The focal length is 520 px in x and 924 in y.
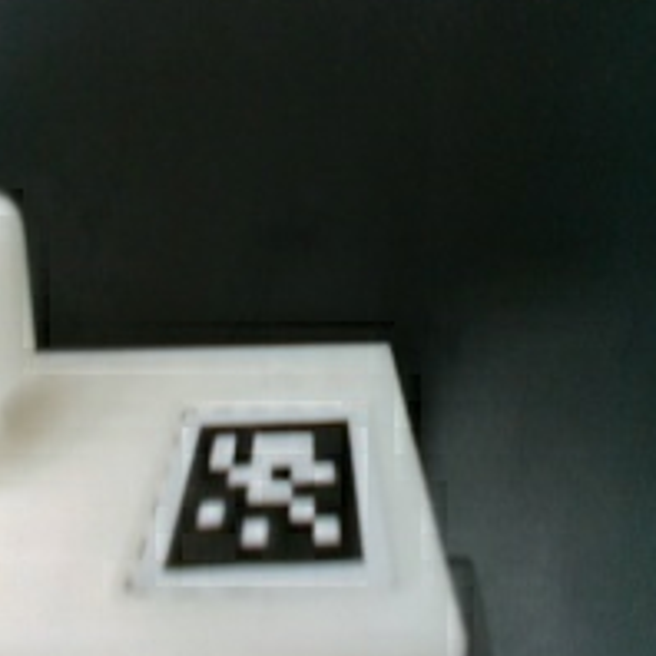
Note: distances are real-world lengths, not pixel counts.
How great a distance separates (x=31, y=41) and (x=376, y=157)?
0.185 feet

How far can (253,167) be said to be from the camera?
3.42 inches

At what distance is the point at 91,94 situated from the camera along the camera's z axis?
84 mm

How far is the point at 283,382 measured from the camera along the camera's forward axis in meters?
0.078

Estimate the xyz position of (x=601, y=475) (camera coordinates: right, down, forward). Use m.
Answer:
(0.050, 0.015, 0.098)

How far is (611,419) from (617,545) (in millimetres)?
15

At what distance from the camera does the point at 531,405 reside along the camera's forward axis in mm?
95

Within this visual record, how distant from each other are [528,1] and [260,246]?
4.9 cm

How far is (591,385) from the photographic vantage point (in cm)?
9.5

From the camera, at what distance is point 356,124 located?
0.282ft

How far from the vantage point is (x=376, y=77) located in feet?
0.278

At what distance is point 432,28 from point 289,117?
0.95 inches

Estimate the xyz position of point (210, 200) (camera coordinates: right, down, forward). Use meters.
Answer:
(-0.020, -0.012, 0.087)

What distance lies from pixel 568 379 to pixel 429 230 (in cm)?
3.0

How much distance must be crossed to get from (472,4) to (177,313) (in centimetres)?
5.7

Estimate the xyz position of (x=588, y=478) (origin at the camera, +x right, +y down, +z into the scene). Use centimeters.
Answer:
(4.8, 1.6, 9.8)

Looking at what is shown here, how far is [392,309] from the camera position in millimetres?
91

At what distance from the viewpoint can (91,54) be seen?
83 millimetres
